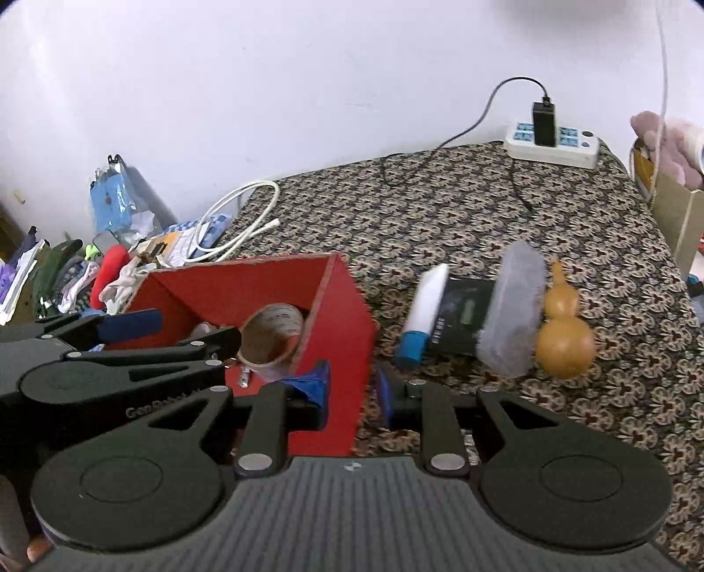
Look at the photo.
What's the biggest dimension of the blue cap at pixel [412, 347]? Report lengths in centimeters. 4.0 cm end to end.
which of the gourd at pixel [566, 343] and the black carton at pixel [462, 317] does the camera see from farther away The farther one is the black carton.
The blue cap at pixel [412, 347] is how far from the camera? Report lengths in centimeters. Estimated at 30.7 cm.
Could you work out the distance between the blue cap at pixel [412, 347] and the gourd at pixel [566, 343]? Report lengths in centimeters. About 14.4 cm, straight-line.
